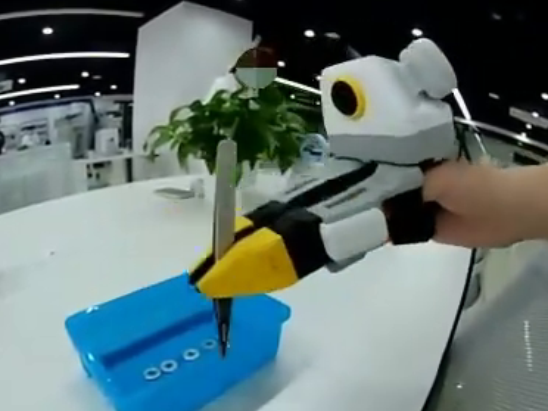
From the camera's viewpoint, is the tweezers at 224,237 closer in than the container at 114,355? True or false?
True.
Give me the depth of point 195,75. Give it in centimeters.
268.4 cm.
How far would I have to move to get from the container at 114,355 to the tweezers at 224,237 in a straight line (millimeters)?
184 mm.
